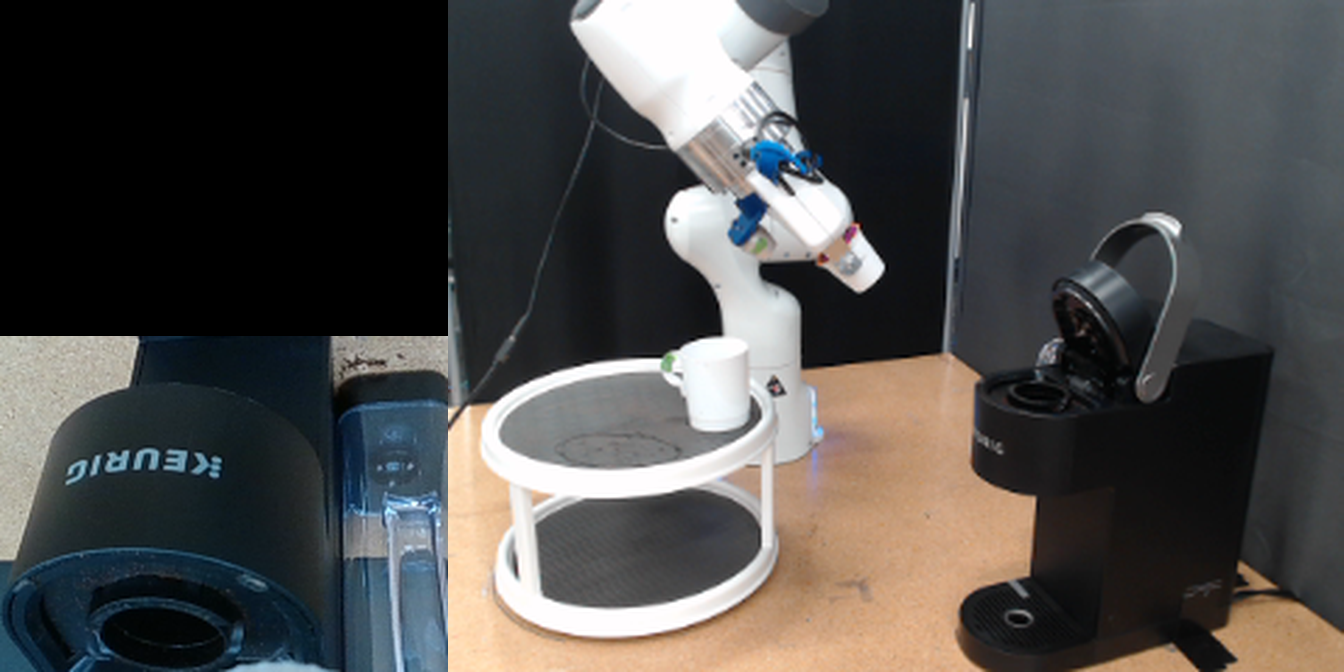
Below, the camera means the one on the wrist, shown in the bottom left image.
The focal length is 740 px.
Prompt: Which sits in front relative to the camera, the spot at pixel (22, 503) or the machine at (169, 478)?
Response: The machine at (169, 478)

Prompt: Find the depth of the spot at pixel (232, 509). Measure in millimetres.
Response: ~248 millimetres

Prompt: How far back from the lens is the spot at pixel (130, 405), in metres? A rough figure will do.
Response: ~0.27 metres

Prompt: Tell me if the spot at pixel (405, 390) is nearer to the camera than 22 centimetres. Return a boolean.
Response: False

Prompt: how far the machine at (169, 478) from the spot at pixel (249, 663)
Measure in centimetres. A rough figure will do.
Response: ~9 centimetres

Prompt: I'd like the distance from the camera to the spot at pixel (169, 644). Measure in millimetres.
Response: ~298 millimetres

